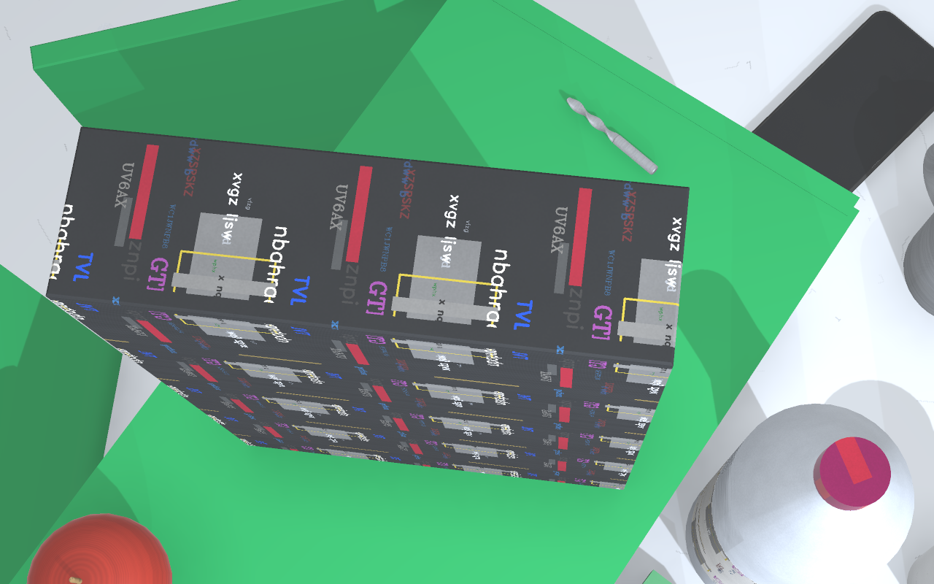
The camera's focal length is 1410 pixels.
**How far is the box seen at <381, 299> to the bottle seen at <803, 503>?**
Straight line: 12 in.

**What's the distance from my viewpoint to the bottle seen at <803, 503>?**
25 in or so.

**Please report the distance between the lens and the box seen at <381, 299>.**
The depth is 16 in.

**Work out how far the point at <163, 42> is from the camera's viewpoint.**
The camera is 30 in from the point at <163, 42>.

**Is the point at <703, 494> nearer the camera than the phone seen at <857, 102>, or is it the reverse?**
The point at <703, 494> is closer.

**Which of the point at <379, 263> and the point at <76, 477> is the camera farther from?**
The more distant is the point at <76, 477>.

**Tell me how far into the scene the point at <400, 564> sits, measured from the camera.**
It's about 27 in away.

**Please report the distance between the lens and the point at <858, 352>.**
Maybe 37 in.

